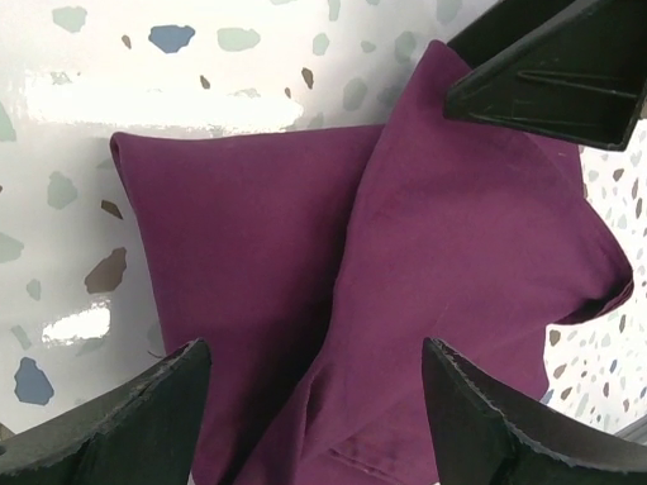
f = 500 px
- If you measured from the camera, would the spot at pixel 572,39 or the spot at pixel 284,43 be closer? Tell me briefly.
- The spot at pixel 572,39 is nearer.
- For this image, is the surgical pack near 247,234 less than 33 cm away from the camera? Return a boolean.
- true
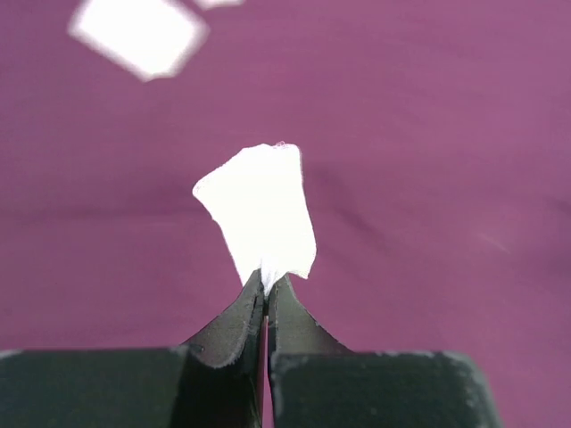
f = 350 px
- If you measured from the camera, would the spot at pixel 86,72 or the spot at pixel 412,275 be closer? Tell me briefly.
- The spot at pixel 86,72 is nearer.
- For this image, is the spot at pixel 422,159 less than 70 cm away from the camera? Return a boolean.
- true
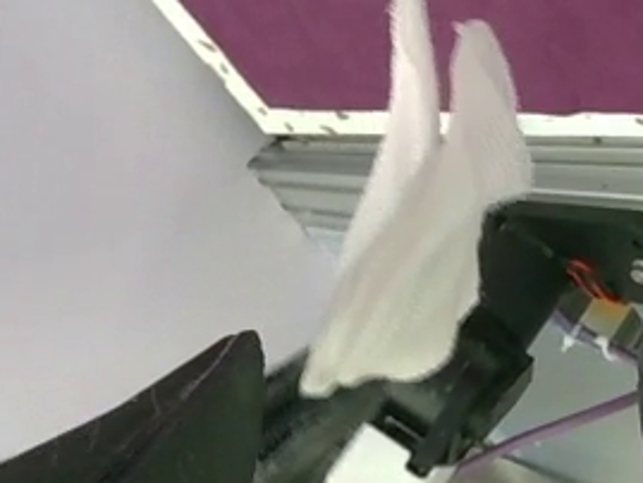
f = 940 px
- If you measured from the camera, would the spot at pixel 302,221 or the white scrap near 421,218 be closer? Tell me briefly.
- The white scrap near 421,218 is nearer.
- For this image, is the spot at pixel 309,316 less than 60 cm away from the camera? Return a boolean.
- false
